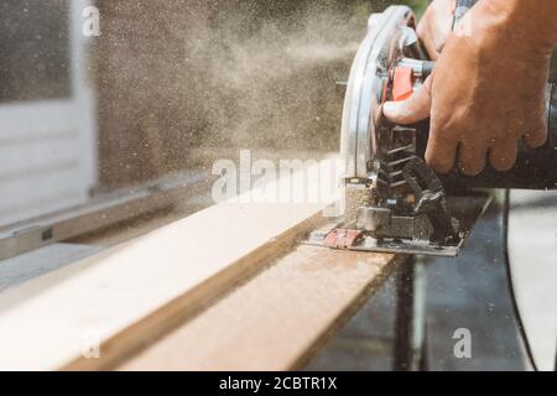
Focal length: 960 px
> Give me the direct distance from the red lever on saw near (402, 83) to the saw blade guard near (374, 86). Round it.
Roughly 3cm in a straight line.
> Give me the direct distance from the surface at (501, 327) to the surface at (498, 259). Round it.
Roughly 10cm in a straight line.
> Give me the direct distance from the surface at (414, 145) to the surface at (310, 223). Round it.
Roughly 15cm in a straight line.
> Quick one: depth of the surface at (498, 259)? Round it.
The depth is 119cm.
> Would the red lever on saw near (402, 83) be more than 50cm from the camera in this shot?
Yes.
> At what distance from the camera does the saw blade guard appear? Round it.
Somewhere near 102cm.
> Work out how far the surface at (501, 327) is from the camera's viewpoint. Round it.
Approximately 113cm.
